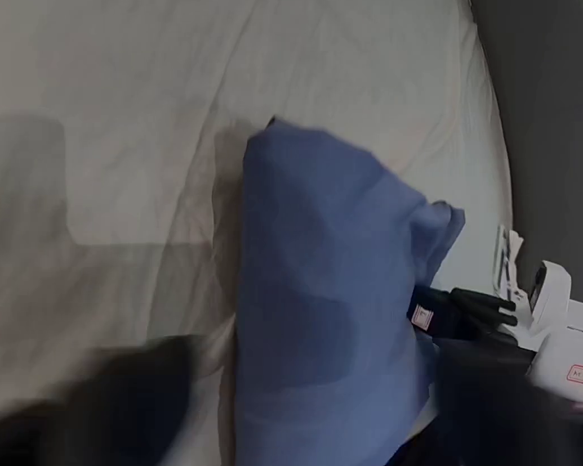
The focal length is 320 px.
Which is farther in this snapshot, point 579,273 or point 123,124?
point 579,273

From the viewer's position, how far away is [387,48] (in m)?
0.309

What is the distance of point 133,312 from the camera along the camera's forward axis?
0.413ft

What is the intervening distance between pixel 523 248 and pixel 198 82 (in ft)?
3.257

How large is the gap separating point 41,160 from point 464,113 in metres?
0.651

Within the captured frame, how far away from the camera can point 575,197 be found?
68.8 centimetres

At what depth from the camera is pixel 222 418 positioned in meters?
0.150

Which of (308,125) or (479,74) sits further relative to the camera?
(479,74)

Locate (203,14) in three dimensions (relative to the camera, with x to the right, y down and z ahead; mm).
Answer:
(-53, -122, 150)

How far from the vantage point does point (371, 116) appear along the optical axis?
0.267 metres

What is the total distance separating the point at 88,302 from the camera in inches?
4.42

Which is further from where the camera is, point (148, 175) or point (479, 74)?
point (479, 74)

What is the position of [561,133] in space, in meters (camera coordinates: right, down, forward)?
(0.846, -0.293, 0.732)

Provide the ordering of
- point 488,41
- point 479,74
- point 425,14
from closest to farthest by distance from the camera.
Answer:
point 425,14, point 479,74, point 488,41

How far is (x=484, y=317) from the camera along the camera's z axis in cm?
22.3

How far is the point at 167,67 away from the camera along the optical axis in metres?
0.137

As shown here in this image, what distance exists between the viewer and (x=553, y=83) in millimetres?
753

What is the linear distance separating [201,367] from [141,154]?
103 mm

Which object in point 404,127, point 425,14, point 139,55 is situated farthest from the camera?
point 425,14

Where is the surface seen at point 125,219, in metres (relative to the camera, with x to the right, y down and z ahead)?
(-0.070, -0.004, 0.125)

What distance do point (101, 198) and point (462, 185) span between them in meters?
0.497

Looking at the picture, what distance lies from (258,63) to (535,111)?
107.6 centimetres

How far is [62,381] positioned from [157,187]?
94 mm
